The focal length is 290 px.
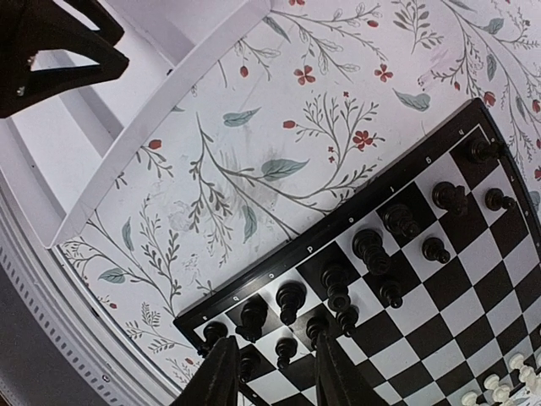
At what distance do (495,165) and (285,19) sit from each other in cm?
17.9

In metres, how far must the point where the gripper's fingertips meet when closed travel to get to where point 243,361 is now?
0.123

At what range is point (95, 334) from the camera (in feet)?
0.790

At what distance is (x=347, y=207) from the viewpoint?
17.5cm

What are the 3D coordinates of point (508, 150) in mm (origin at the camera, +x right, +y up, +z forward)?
(167, 35, 154)

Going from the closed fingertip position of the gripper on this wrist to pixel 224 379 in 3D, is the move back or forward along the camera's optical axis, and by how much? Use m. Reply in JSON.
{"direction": "back", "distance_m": 0.021}

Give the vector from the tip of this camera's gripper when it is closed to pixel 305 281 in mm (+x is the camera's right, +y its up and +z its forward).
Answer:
(21, 0, 91)

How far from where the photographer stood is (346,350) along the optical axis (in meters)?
0.188

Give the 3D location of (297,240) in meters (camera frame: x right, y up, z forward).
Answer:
(0.017, -0.025, 0.182)

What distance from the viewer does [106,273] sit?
0.226 m

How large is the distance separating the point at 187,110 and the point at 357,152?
0.122 m

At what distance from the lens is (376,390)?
0.191m

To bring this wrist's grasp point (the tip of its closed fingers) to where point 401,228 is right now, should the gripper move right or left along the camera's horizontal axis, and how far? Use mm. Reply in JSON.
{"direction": "right", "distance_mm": 77}

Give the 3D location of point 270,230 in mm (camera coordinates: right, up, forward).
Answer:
(-1, -20, 200)

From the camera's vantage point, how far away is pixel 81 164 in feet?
0.694

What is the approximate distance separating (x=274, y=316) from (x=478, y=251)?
15.4cm

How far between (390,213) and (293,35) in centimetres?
13.6

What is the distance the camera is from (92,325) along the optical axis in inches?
9.42

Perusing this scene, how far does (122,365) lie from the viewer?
0.795ft

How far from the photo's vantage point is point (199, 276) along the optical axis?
0.697 feet

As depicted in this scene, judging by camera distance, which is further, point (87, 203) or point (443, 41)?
point (87, 203)

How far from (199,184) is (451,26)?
225 mm

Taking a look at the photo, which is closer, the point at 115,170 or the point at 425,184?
the point at 425,184

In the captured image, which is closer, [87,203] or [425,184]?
[425,184]

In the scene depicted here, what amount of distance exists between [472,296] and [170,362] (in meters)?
0.264
